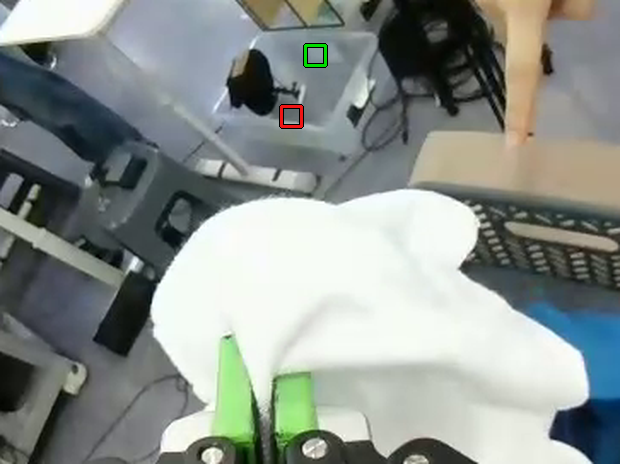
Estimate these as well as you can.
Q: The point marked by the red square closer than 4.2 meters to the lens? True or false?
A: True.
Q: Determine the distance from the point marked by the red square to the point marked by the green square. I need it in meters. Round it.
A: 0.2
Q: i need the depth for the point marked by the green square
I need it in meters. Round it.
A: 2.1
